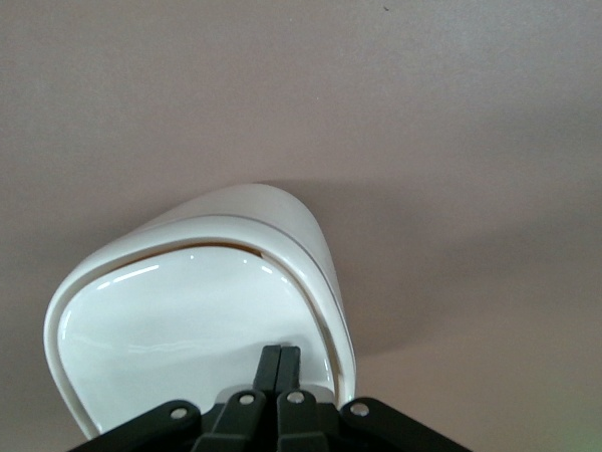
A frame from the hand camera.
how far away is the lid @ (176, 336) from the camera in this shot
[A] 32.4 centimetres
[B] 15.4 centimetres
[B]
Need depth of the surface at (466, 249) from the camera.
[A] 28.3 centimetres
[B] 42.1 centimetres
[A]
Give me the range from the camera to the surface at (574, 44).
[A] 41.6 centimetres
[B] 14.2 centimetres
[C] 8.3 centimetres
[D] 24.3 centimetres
[D]
